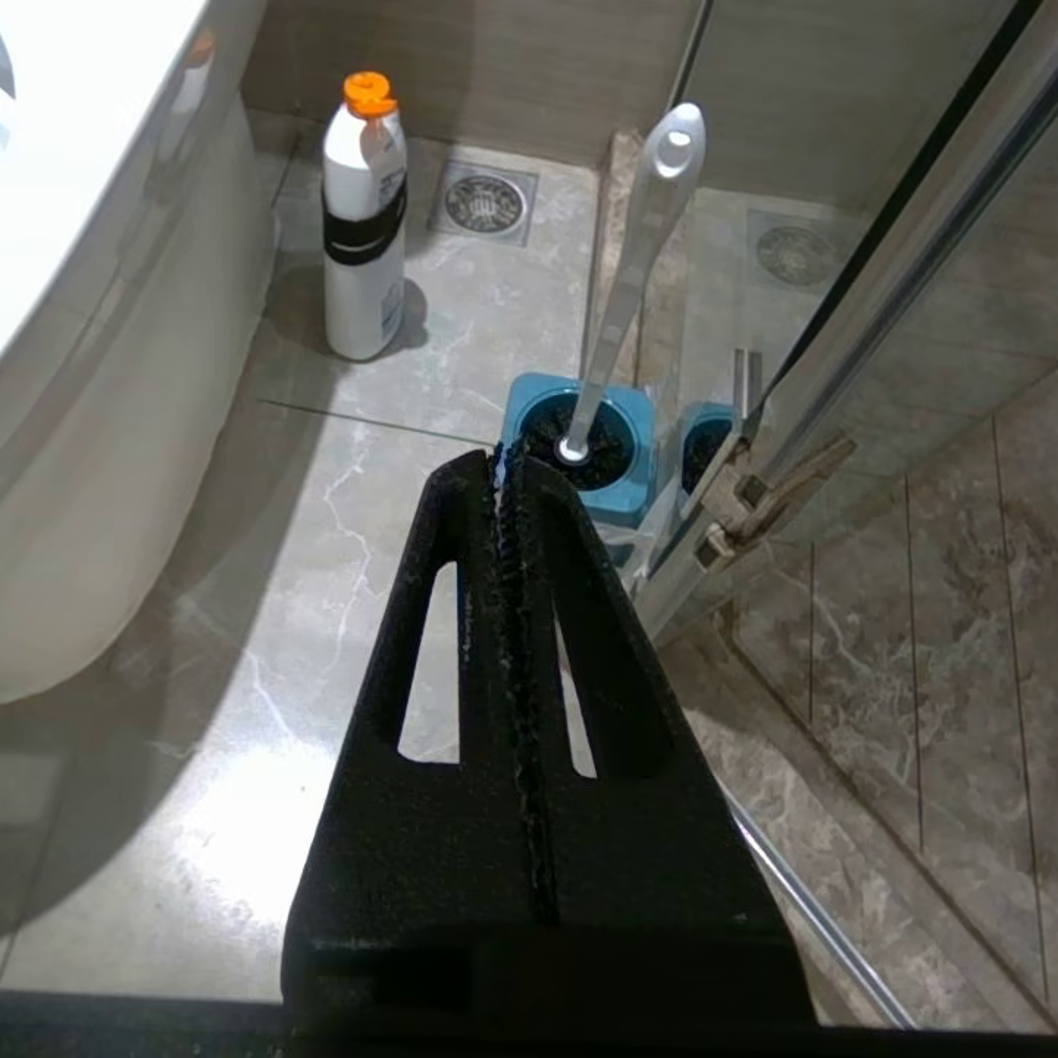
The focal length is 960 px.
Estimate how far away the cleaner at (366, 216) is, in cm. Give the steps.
Real span ≈ 6.1 cm
Edge pixels: (324, 216), (404, 216)
Span in the image = 404 - 324 = 80 px
Distance from the camera = focal length × real span / span in the image = 960 × 6.1 / 80 = 73.2 cm
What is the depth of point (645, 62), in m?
0.882
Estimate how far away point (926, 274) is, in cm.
29.7
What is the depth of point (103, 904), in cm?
63.7
